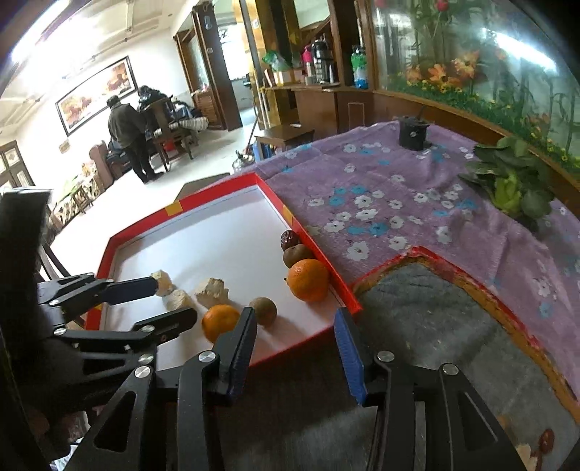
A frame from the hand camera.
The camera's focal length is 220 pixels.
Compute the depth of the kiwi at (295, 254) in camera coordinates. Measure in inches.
approx. 7.8 inches
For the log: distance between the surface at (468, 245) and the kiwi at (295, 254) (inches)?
approx. 8.0 inches
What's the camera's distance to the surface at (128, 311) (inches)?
approx. 7.8 inches
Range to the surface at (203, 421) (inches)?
approx. 1.8 inches
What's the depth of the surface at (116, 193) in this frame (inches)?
approx. 102.7 inches
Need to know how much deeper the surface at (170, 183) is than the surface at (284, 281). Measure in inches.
approx. 79.6 inches
